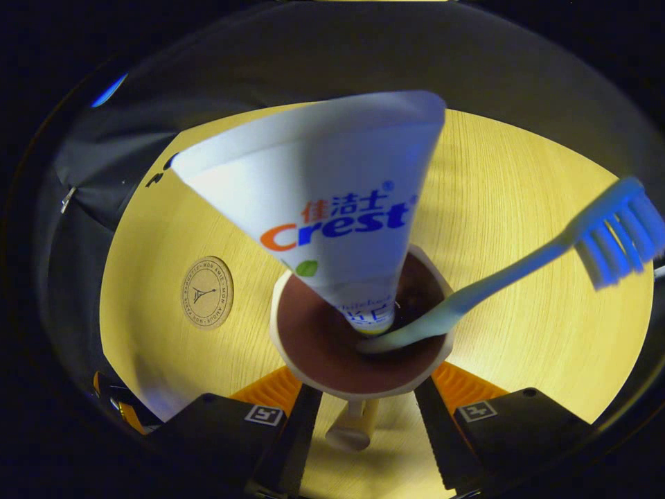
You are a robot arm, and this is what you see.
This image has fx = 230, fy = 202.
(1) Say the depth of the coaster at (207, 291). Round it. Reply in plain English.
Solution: The image puts the coaster at (207, 291) at a depth of 23 cm.
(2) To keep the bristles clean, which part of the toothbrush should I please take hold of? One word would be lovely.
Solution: Handle
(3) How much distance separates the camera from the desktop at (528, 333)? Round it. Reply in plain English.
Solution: The camera sees the desktop at (528, 333) at a depth of 13 cm.
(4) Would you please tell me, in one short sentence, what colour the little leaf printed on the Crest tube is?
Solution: The little leaf is green.
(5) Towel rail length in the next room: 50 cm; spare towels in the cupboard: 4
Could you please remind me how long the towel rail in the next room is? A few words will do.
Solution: It is 50 cm long.
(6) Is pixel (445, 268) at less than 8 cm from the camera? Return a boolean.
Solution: False
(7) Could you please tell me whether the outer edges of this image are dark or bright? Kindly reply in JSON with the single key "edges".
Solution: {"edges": "dark"}
